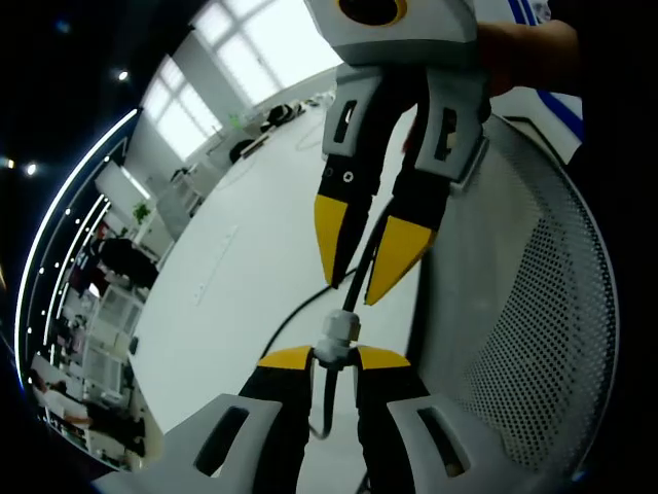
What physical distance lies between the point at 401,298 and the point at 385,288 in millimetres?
237

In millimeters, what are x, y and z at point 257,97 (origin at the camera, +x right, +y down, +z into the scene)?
(-899, -1820, 2044)

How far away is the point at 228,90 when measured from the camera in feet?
6.423

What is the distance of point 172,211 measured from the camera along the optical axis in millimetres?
1192

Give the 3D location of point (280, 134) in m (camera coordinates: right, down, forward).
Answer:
(-0.323, -0.709, 1.193)

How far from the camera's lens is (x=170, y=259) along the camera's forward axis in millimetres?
883

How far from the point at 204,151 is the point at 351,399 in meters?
3.754

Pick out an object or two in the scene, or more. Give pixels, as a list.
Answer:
- white cable gland [337, 334]

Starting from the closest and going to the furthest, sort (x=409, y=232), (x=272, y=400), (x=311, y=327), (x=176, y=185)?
(x=272, y=400), (x=409, y=232), (x=311, y=327), (x=176, y=185)

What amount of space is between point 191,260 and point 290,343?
2.045ft

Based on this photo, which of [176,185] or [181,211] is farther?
[176,185]

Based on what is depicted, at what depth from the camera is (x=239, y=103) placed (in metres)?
2.122

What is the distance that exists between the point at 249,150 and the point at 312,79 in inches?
52.12

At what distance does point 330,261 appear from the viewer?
0.111 meters

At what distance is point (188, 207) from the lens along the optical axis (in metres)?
2.519

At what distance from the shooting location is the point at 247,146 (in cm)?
138.6

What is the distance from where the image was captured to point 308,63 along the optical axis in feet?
5.433
